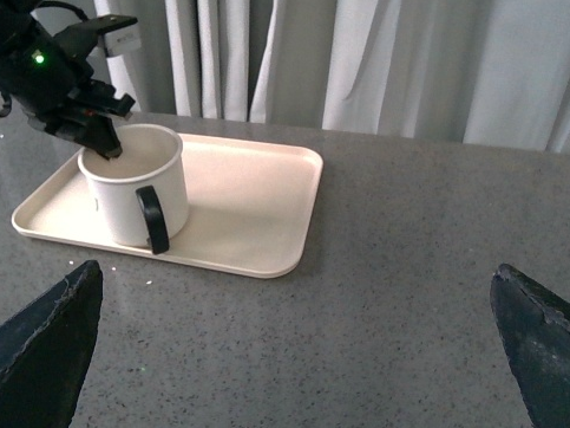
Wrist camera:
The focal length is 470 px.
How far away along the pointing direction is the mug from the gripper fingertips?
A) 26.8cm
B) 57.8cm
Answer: A) 26.8cm
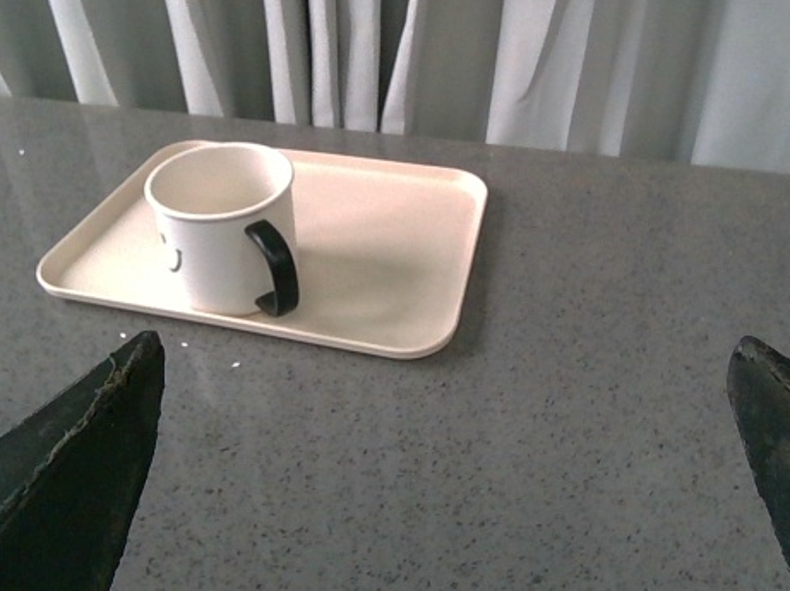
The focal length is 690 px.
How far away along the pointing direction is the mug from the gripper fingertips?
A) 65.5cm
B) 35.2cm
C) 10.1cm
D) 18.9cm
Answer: B) 35.2cm
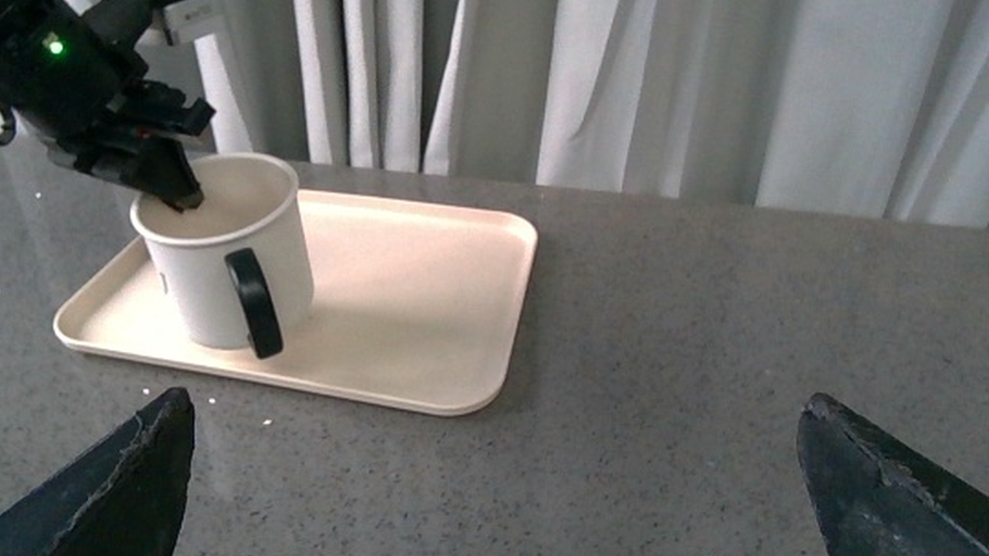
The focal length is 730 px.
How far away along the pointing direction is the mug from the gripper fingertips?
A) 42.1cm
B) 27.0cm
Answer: B) 27.0cm
